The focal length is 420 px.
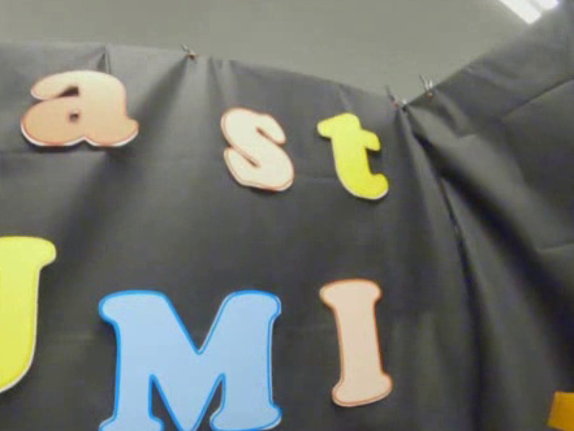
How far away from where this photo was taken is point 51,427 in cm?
50.8

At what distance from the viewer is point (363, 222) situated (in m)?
1.090

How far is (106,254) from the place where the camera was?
2.303 feet

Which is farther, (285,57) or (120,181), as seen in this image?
(285,57)

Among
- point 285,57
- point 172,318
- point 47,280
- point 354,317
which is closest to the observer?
point 47,280

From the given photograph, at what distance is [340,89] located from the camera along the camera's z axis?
4.532ft

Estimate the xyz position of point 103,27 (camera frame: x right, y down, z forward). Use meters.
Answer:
(-0.881, -1.255, 2.014)

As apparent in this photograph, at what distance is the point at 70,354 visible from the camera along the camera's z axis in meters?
0.584

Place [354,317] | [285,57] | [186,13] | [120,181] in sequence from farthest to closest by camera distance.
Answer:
[285,57]
[186,13]
[354,317]
[120,181]

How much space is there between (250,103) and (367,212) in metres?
0.442

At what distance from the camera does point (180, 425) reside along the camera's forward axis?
24.54 inches

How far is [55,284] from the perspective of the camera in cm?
62.6

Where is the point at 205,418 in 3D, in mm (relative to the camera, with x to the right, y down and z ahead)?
(-119, 407, 658)

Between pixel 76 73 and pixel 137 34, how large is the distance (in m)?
1.495

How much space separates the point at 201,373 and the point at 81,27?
87.04 inches

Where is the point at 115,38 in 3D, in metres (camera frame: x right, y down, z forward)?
(-0.851, -1.206, 2.103)

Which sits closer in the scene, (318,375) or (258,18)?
(318,375)

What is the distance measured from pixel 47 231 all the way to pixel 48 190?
100 millimetres

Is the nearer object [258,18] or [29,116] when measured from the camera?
[29,116]

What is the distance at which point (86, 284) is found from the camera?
655 millimetres

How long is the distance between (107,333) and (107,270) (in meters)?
0.134

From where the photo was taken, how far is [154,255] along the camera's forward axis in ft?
2.458

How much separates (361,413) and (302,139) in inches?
30.17
